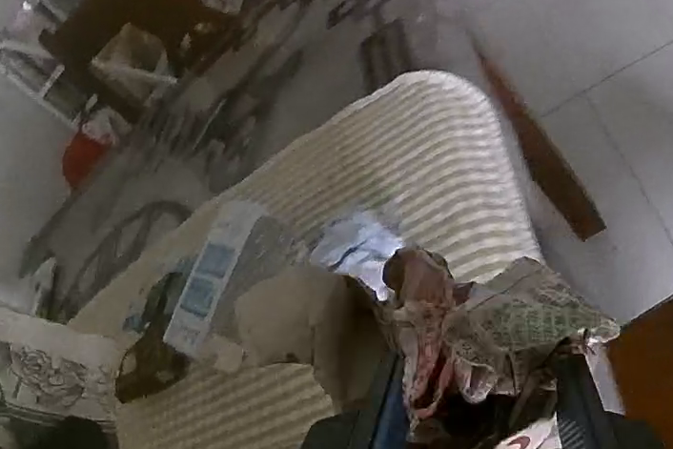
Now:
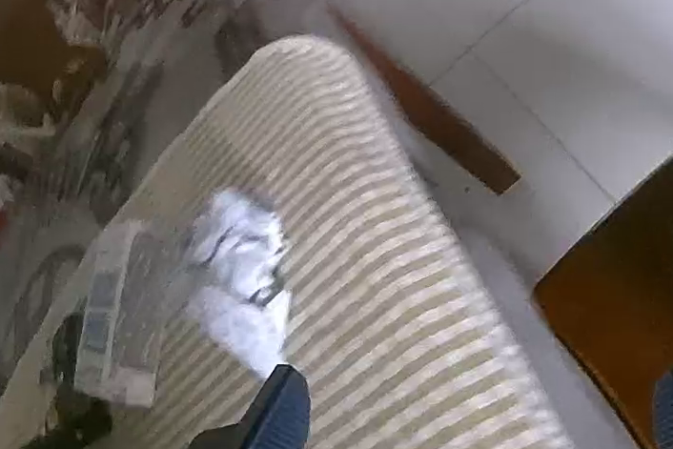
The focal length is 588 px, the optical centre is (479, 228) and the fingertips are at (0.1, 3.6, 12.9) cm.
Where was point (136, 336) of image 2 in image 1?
[236, 310]
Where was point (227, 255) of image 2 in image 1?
[354, 266]
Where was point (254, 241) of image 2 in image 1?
[381, 260]
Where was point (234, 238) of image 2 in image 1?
[363, 253]
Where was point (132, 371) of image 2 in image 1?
[225, 340]
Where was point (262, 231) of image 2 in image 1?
[388, 252]
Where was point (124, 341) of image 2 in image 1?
[224, 312]
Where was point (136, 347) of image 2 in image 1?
[234, 319]
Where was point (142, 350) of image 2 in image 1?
[239, 323]
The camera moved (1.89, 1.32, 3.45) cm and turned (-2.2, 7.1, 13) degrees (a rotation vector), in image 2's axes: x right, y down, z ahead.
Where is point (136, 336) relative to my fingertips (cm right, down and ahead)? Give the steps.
Same point in image 1: (236, 310)
Lens distortion: too large to triangulate
Estimated depth ≈ 30.0 cm
Right of the camera ≈ -20.3 cm
Down from the camera ≈ 6.4 cm
From the fingertips = (right, down, depth) − fingertips = (-20.3, 6.4, 30.0) − (0.1, 3.6, 12.9) = (-20.4, 2.8, 17.1) cm
If I closed now, would that point be between the fingertips? no
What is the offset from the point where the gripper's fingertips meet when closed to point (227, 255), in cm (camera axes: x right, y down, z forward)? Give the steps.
Same point in image 1: (354, 266)
Lens distortion: too large to triangulate
Estimated depth ≈ 23.8 cm
Right of the camera ≈ -10.9 cm
Down from the camera ≈ 1.2 cm
From the fingertips = (right, down, depth) − fingertips = (-10.9, 1.2, 23.8) − (0.1, 3.6, 12.9) = (-11.0, -2.4, 10.9) cm
If I closed now, would that point be between the fingertips? no
